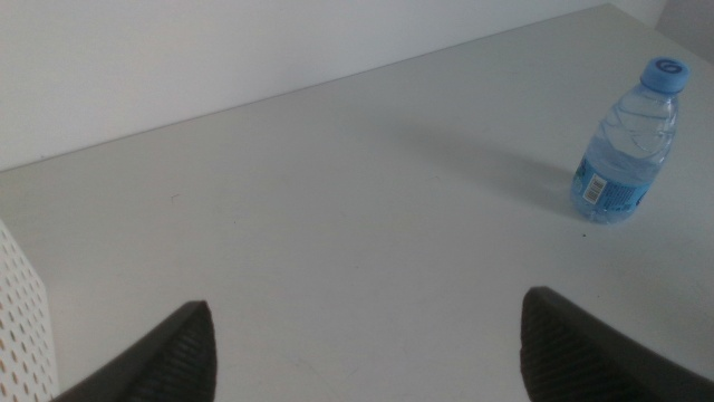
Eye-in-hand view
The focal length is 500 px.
(1) Find the distance between pixel [301, 223] and the camera. (Unit: inches) Reply in plain English.
Solution: Measured from the camera, pixel [301, 223] is 20.0 in away.
(2) Find the distance between pixel [58, 361] and the camera. (Unit: inches) Reply in plain English.
Solution: Measured from the camera, pixel [58, 361] is 16.3 in away.
(3) Find the distance between pixel [347, 366] and the camera. (Unit: inches) Reply in plain English.
Solution: Measured from the camera, pixel [347, 366] is 16.0 in away.
(4) Find the distance between pixel [592, 66] and the camera. (Unit: inches) Reply in plain English.
Solution: Measured from the camera, pixel [592, 66] is 27.1 in away.
